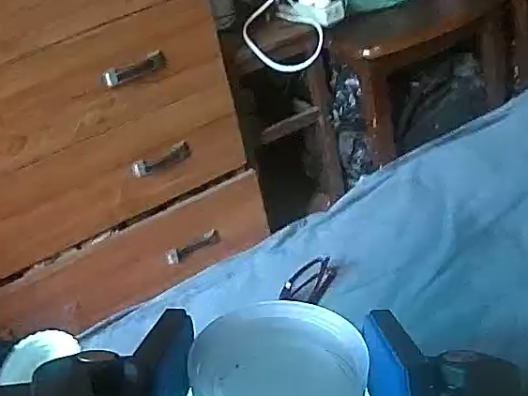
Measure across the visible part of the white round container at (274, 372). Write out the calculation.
Actual size ≈ 3.1 cm
Edge pixels: (189, 377), (366, 377)
Size in pixels = 366 − 189 = 177 px
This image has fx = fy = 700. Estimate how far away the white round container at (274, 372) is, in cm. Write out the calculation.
Depth = focal length × actual size / size in pixels = 700 × 3.1 / 177 = 12.3 cm
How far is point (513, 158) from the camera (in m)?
0.80
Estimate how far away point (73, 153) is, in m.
1.25
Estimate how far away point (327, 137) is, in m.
1.62
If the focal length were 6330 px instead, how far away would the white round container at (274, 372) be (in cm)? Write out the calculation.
Depth = focal length × actual size / size in pixels = 6330 × 3.1 / 177 = 110.9 cm
